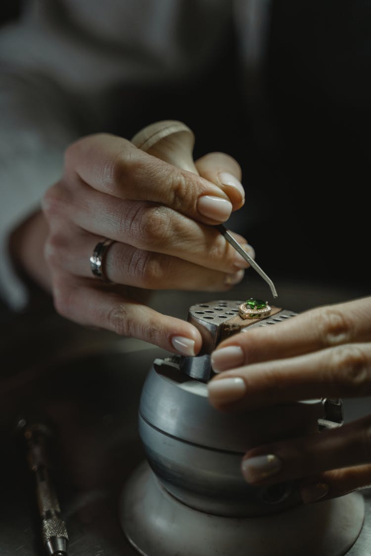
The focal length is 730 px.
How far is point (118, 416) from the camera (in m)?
0.35
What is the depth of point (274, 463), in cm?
24.8
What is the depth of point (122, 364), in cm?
39.1
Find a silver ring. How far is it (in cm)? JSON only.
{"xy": [99, 258], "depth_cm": 34.1}
